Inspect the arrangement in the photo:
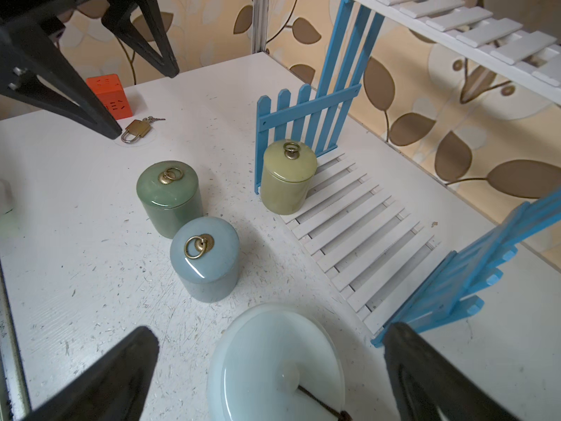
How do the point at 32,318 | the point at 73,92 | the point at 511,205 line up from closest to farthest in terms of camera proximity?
the point at 73,92
the point at 32,318
the point at 511,205

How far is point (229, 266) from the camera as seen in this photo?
10.54 inches

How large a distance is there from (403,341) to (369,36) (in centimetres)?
38.5

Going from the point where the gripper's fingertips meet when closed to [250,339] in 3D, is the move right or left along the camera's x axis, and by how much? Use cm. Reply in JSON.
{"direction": "left", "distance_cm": 2.1}

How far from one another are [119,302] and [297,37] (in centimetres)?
67.8

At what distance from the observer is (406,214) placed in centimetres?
46.3

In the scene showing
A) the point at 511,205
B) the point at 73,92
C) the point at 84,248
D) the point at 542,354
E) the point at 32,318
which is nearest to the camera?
the point at 73,92

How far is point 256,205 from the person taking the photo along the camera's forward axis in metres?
0.424

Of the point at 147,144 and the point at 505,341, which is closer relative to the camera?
the point at 505,341

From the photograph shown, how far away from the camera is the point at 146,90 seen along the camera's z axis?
557mm

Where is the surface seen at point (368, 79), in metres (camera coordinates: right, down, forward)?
(0.206, -0.289, 0.566)

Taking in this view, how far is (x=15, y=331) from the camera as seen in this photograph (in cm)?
26.6

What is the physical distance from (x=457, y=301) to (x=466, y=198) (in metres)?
0.393

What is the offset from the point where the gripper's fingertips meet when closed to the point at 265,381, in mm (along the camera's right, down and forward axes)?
(-7, 76, 90)

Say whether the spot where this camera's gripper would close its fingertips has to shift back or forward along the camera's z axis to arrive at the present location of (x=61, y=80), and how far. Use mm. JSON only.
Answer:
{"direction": "forward", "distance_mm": 64}

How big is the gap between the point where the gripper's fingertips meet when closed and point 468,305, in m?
0.190

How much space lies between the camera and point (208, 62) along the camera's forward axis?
0.736 meters

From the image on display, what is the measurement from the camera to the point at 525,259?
45.4cm

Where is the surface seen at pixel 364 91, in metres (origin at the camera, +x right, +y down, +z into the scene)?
(0.202, -0.273, 0.587)

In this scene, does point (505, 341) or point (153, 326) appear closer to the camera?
point (153, 326)

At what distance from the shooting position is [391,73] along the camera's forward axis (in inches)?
20.70

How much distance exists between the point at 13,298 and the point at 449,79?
76.1 centimetres

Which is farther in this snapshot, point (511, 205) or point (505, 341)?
point (511, 205)

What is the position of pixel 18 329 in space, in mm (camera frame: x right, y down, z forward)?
(-316, 134, 267)

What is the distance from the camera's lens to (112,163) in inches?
16.64

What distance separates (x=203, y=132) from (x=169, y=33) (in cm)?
32.5

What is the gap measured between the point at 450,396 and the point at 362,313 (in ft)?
0.970
